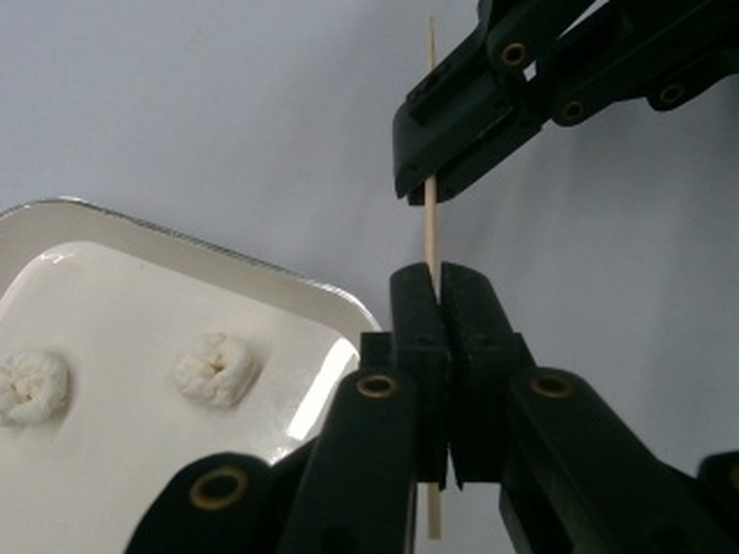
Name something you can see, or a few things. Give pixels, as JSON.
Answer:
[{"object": "thin wooden skewer", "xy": [430, 220]}]

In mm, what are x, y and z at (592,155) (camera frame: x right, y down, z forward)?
(83, -45, 183)

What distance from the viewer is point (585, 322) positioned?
0.161 metres

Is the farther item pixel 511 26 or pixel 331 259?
pixel 331 259

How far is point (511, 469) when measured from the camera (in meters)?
0.071

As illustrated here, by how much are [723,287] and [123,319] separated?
0.658 feet

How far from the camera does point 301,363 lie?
161mm

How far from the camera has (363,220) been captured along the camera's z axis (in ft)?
0.596

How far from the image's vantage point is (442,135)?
0.409ft

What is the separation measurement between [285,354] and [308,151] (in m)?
0.080

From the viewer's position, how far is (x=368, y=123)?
19.7cm

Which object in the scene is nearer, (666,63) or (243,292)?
(666,63)

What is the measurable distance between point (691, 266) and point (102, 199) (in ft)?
0.702

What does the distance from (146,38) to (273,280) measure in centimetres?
14.5

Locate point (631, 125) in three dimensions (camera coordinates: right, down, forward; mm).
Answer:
(99, -57, 186)

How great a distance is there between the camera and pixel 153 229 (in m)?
0.164

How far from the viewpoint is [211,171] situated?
0.195 metres

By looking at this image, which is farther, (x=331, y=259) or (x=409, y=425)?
(x=331, y=259)
